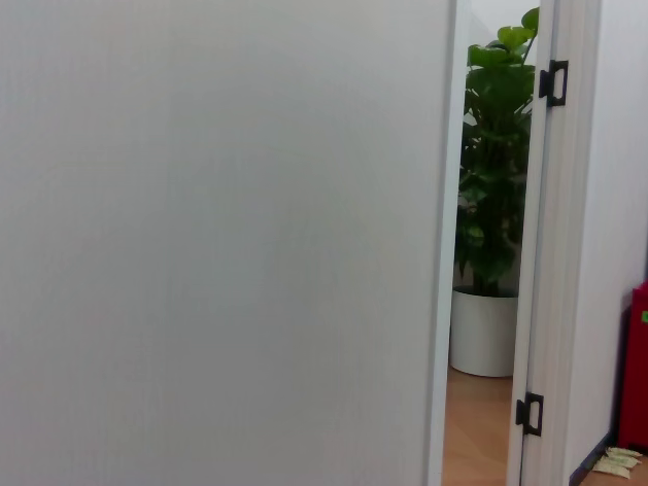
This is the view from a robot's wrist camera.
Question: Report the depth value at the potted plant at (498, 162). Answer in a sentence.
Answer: The potted plant at (498, 162) has a depth from the camera of 2568 millimeters.

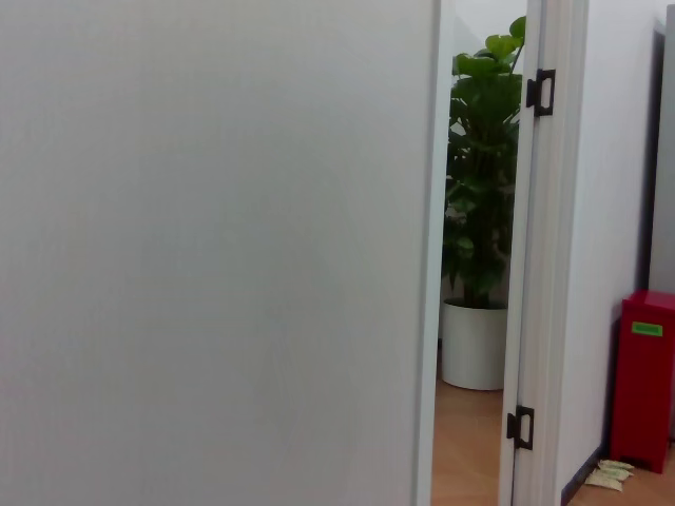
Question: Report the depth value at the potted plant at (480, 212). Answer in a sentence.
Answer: The potted plant at (480, 212) has a depth from the camera of 2629 millimeters.

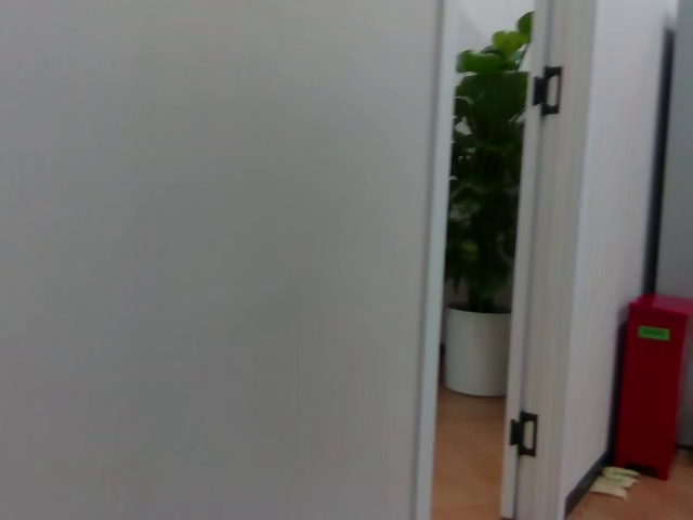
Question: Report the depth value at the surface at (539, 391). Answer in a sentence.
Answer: The surface at (539, 391) has a depth from the camera of 1744 millimeters.

